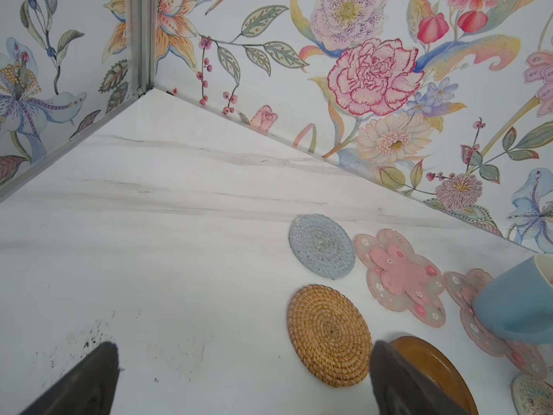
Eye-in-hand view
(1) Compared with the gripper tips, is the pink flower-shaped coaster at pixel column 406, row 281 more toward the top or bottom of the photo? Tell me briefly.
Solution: The pink flower-shaped coaster at pixel column 406, row 281 is closer to the top edge than the gripper tips.
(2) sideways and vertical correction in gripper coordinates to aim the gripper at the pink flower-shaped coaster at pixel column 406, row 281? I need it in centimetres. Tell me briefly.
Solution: You'd move 24.9cm right and 17.9cm down.
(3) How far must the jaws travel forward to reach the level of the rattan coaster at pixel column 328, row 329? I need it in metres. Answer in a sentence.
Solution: To be level with the rattan coaster at pixel column 328, row 329, the gripper must still advance 0.152m.
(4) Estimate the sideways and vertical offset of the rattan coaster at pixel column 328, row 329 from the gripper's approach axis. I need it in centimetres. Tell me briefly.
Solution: Move 10.2cm right and 16.7cm down.
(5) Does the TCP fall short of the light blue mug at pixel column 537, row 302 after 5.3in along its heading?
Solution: Yes.
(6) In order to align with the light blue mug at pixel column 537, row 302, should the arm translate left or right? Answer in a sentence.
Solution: Relative to my fingers, the light blue mug at pixel column 537, row 302 is on my right.
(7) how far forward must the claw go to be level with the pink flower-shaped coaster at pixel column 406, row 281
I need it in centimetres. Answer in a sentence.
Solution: Only counting the approach direction, the pink flower-shaped coaster at pixel column 406, row 281 is forward of the fingertip plane by 24.3cm.
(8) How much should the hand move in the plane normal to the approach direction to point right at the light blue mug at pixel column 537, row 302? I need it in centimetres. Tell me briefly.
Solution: It's 36.0cm right and 14.8cm down in the gripper's frame.
